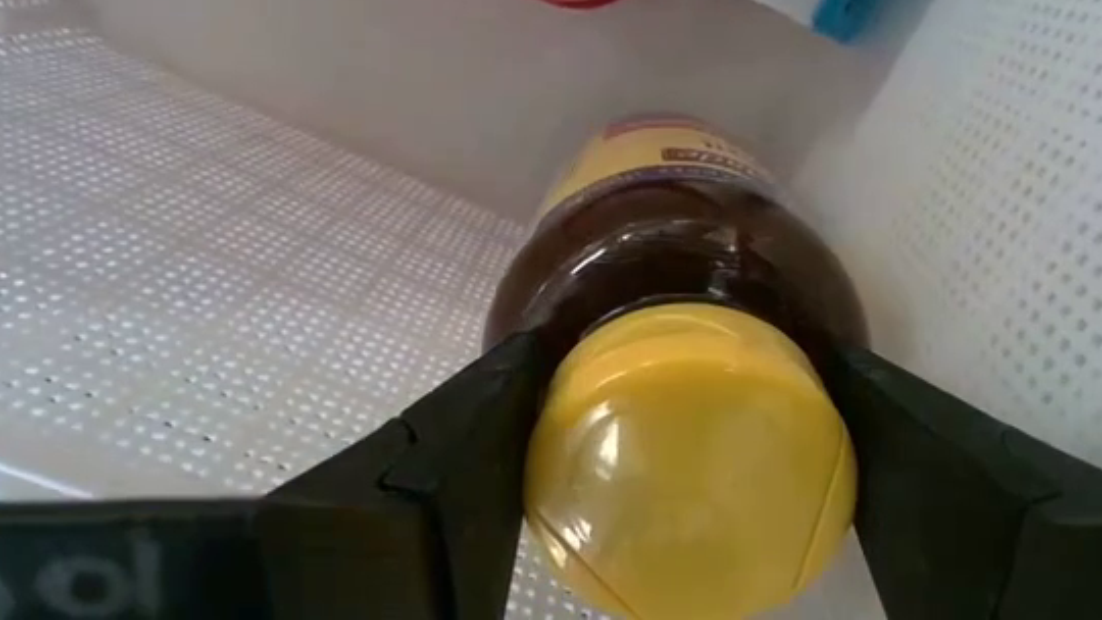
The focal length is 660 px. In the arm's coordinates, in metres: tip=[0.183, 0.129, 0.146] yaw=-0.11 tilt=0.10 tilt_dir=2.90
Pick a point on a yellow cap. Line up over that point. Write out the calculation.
Yellow cap: at (676, 327)
Spot straight below the gripper: (691, 373)
Error right in the image: about -0.002 m
Error up in the image: about 0.018 m
Image right, in the arm's axes = (cos(yaw), sin(yaw)) = (cos(-0.11), sin(-0.11)) = (0.994, -0.110)
Image up, in the arm's axes = (-sin(yaw), cos(yaw)) = (0.110, 0.994)
Move = error right * image right + error up * image up = -0.002 * (0.994, -0.110) + 0.018 * (0.110, 0.994) = (0.000, 0.018) m
Goal = tip + move = (0.183, 0.129) + (0.000, 0.018) = (0.183, 0.147) m
Distance to move = sqrt(0.000^2 + 0.018^2) = 0.018 m
Already lined up (within 0.02 m)? 0.018 < 0.02, so yes
